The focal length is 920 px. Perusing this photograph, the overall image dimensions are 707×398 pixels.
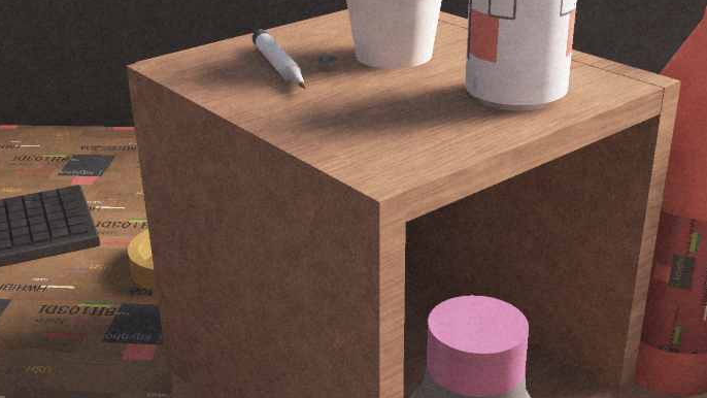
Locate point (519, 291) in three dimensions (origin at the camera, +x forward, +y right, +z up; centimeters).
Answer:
(74.7, 13.5, -7.5)

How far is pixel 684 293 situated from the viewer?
68.0 centimetres

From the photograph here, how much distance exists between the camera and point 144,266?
85.5cm

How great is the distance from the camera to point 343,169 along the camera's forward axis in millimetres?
486

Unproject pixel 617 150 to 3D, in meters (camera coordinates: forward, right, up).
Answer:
(0.627, 0.179, 0.033)

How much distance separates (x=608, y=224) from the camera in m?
0.654

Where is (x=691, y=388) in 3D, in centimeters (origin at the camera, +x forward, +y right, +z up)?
(71.8, 26.0, -14.6)

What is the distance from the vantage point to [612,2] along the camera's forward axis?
1095mm

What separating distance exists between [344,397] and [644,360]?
0.293 metres

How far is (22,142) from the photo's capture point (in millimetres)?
1177

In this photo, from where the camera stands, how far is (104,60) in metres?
1.177

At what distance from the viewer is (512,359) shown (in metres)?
0.270

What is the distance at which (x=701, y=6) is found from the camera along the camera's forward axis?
1.090m

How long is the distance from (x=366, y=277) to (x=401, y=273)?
1.9 cm

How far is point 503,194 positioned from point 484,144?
0.727 feet

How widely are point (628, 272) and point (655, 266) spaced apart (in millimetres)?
42
